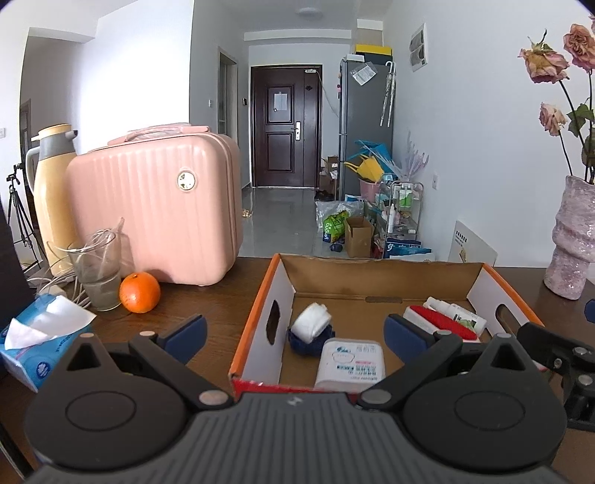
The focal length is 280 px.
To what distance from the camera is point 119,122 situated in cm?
227.3

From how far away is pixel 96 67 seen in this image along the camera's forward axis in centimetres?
200.1

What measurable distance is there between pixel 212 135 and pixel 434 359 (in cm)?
39.2

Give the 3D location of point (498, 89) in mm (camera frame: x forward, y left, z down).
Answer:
(799, -862, -676)

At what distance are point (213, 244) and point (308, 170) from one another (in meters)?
4.36

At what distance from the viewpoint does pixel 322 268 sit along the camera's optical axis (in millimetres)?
393

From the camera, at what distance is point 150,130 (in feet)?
1.31

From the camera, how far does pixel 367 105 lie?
252.5 cm

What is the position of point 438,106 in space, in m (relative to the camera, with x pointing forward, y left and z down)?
(1.447, -0.918, -0.908)

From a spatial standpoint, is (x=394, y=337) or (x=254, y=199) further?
(x=254, y=199)

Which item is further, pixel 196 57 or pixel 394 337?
pixel 196 57

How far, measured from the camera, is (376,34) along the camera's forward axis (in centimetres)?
263.1

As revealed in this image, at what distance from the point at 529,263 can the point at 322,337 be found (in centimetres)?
89.7

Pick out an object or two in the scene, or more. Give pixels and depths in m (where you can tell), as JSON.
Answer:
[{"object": "dark wooden table", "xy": [208, 302], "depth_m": 0.397}, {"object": "white tape roll", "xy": [311, 322], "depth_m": 0.287}, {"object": "orange-rimmed open cardboard box", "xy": [260, 317], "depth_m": 0.270}, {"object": "clear glass", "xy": [97, 275]}, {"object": "blue tissue pack", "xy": [41, 335]}, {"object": "pink hard-shell case", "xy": [156, 208], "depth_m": 0.363}]

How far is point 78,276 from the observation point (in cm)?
32.4

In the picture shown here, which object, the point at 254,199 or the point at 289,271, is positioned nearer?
the point at 289,271

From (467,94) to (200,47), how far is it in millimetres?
2492

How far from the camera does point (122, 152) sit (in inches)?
13.04
